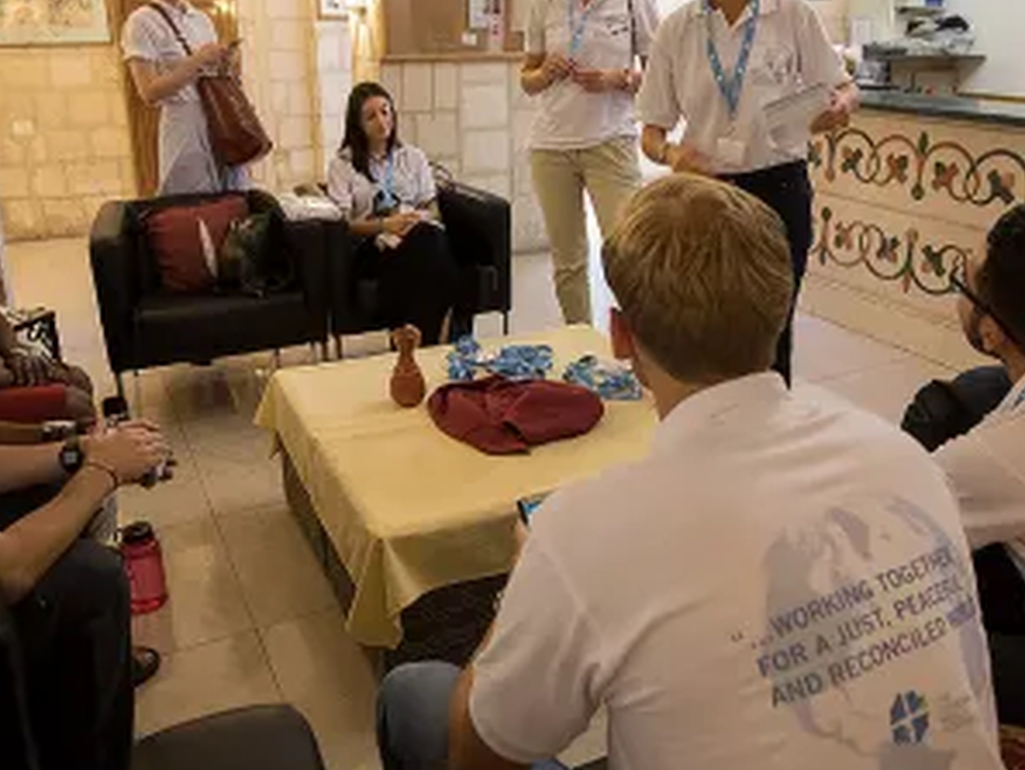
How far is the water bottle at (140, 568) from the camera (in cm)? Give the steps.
Edge pixels: (134, 521), (154, 612)
Physical size ≈ 21.9 cm
Size in the image = √((154 − 134)² + (612 − 521)²) = 93 px
Focal length ≈ 970 px
Depth = focal length × physical size / size in the image = 970 × 21.9 / 93 = 228.4 cm
